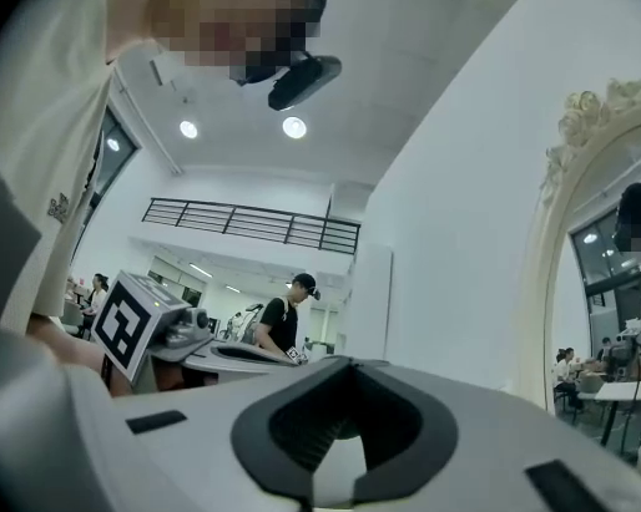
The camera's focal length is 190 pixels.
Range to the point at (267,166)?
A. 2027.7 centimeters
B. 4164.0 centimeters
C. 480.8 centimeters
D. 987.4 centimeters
C
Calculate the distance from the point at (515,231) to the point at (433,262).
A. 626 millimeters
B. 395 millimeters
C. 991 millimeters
B
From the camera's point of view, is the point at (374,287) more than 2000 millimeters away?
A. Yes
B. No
B
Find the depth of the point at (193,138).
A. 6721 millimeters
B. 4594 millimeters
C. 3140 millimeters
B
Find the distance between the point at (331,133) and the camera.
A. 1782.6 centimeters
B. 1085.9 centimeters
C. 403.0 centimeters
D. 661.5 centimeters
C
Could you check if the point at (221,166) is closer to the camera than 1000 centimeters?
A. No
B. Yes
B
